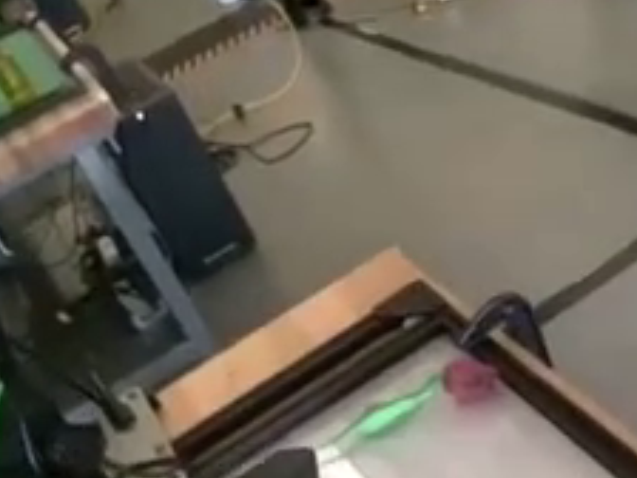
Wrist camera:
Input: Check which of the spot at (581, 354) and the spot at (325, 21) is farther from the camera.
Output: the spot at (325, 21)
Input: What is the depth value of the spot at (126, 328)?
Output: 9.2 feet
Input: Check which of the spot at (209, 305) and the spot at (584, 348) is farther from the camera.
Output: the spot at (209, 305)
